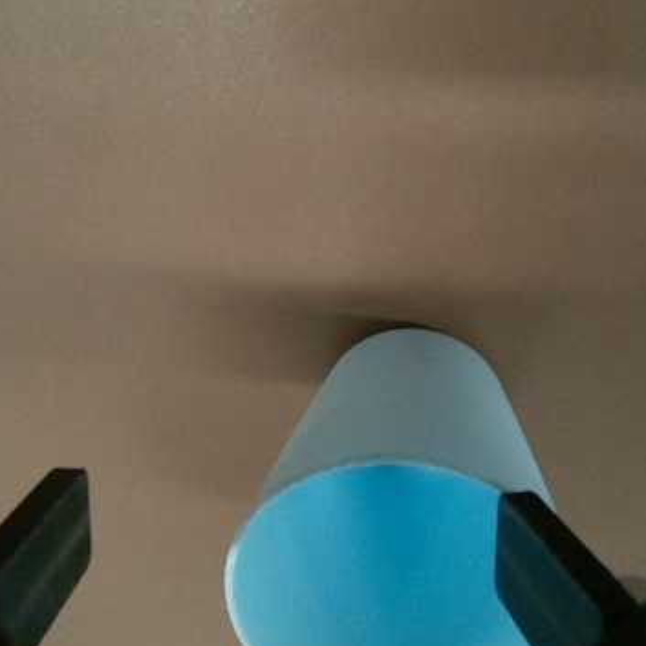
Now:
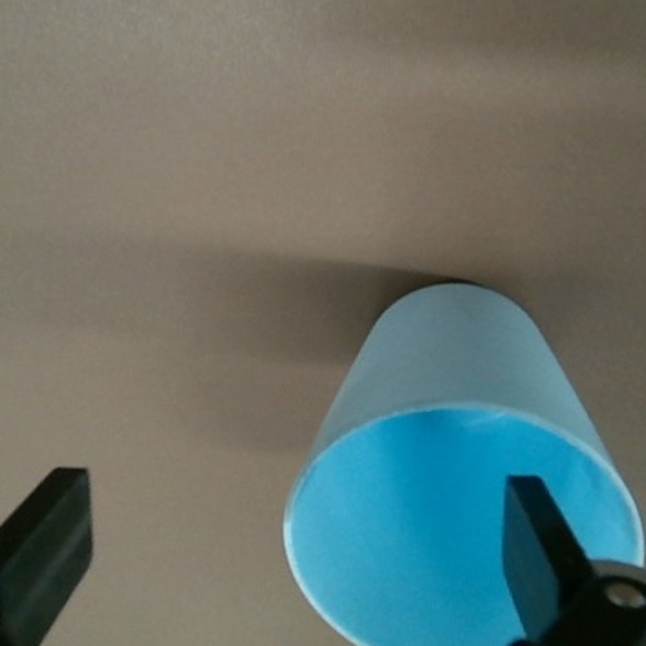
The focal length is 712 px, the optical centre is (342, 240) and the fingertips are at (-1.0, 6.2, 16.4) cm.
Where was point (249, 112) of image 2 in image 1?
[224, 144]
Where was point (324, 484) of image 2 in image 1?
[270, 532]
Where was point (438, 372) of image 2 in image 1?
[388, 425]
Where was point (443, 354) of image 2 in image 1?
[389, 403]
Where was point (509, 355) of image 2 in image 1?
[456, 404]
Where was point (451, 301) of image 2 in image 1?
[408, 347]
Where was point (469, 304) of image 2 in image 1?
[426, 352]
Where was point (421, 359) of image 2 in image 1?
[367, 409]
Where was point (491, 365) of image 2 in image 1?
[435, 415]
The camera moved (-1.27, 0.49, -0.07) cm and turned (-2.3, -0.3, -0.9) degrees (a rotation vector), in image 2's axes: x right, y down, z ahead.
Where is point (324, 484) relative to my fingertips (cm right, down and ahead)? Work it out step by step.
Same point in image 1: (270, 532)
Lens distortion: small
Corrected for the turn = (270, 532) rotated by (2.3, 0.3, 0.9) degrees = (271, 498)
Disparity in x = 271 - 324 = -53 px
Pixels from centre = 271 - 342 = -71 px
Depth = (focal length · move right - pixels from centre · move ahead) / disparity = (712 · (-1.27) - (-71) · (-0.07)) / (-53) = (-904.24 - 4.97) / (-53) = -909.21 / (-53) = 17.2 cm
Right of the camera = (x - centre x) · depth / focal length = (324 - 342) · 17.2 / 712 = -0.4 cm
Down from the camera = (y - centre y) · depth / focal length = (484 - 240) · 17.2 / 712 = 5.9 cm
Offset = (right, down, depth) - fingertips = (-0.4, 5.9, 17.2) - (-1.0, 6.2, 16.4) = (0.6, -0.3, 0.8) cm
Is that point where the fingertips would close? maybe
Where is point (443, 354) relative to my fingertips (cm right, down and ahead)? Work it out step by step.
Same point in image 1: (389, 403)
Lens distortion: small
Corrected for the turn = (389, 403) rotated by (2.3, 0.3, 0.9) degrees = (390, 374)
Disparity in x = 390 - 443 = -53 px
Pixels from centre = 390 - 342 = 48 px
Depth = (focal length · move right - pixels from centre · move ahead) / disparity = (712 · (-1.27) - 48 · (-0.07)) / (-53) = (-904.24 - (-3.36)) / (-53) = -900.88 / (-53) = 17.0 cm
Right of the camera = (x - centre x) · depth / focal length = (443 - 342) · 17.0 / 712 = 2.4 cm
Down from the camera = (y - centre y) · depth / focal length = (354 - 240) · 17.0 / 712 = 2.7 cm
Offset = (right, down, depth) - fingertips = (2.4, 2.7, 17.0) - (-1.0, 6.2, 16.4) = (3.4, -3.5, 0.6) cm
Is that point where the fingertips would close? no
